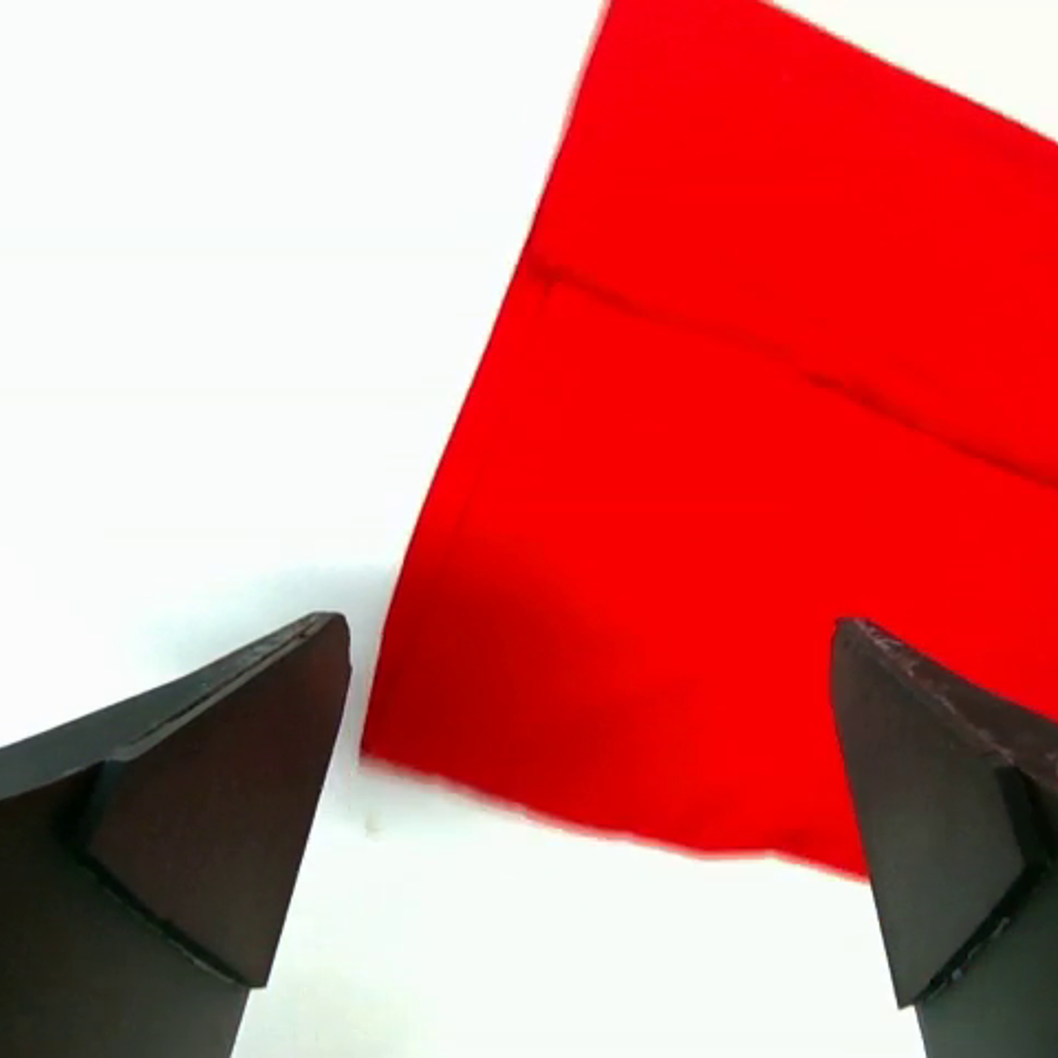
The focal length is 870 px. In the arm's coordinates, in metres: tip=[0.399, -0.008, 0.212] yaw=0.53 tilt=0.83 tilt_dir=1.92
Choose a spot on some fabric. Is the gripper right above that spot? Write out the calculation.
Fabric: at (845, 351)
Going straight down, the gripper lands at: (511, 543)
Error right in the image ≈ 0.137 m
Error up in the image ≈ 0.079 m
Image right, in the arm's axes = (cos(yaw), sin(yaw)) = (cos(0.53), sin(0.53)) = (0.863, 0.506)
Image up, in the arm's axes = (-sin(yaw), cos(yaw)) = (-0.506, 0.863)
Move = error right * image right + error up * image up = 0.137 * (0.863, 0.506) + 0.079 * (-0.506, 0.863) = (0.078, 0.137) m
Target = tip + move = (0.399, -0.008) + (0.078, 0.137) = (0.477, 0.129) m
Length of the move = sqrt(0.078^2 + 0.137^2) = 0.158 m
Lined up (within 0.02 m)? 0.158 >= 0.02, so no
